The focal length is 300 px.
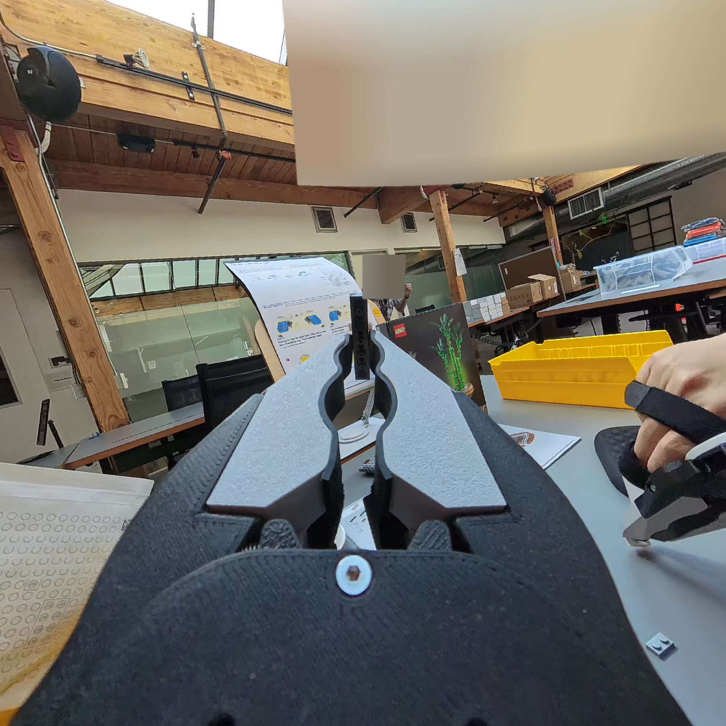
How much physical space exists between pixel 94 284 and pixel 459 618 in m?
4.791

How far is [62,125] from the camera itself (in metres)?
2.743

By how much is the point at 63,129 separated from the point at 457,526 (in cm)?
445.7

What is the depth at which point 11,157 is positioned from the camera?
202.5 centimetres

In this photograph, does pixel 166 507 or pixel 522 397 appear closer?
pixel 166 507

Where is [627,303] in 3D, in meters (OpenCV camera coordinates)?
(1.348, -0.304, 1.552)

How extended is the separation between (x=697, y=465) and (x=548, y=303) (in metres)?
5.187

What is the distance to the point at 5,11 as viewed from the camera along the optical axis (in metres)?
2.068

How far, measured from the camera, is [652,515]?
0.785ft

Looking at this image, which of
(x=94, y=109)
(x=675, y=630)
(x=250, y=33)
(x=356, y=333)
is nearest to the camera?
(x=356, y=333)

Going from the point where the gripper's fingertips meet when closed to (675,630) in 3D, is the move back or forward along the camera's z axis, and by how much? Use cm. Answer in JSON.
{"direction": "forward", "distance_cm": 6.7}

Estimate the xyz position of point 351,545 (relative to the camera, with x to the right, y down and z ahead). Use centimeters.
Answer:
(-1.5, 23.4, 39.0)

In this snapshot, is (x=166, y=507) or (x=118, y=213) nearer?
(x=166, y=507)

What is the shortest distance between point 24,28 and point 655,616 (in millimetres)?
4068

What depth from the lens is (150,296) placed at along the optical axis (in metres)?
3.940

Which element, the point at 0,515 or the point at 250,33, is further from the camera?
the point at 250,33

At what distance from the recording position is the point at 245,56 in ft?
10.209

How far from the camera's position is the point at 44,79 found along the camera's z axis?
6.099 ft

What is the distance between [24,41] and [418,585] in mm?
3857

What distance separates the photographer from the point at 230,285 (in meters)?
4.494

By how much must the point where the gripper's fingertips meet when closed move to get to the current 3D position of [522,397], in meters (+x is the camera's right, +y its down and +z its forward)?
(0.380, 0.096, 0.570)

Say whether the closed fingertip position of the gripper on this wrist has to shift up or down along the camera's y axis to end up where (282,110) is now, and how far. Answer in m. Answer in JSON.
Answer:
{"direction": "up", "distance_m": 2.695}

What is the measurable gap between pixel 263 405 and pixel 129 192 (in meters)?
4.744

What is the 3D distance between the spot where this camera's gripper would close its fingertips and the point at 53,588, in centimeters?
38.7

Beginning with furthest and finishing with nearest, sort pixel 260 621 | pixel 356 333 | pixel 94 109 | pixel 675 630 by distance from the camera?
1. pixel 94 109
2. pixel 675 630
3. pixel 356 333
4. pixel 260 621

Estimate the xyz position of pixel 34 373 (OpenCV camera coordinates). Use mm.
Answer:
(-3640, 111, 3372)

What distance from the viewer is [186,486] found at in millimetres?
69
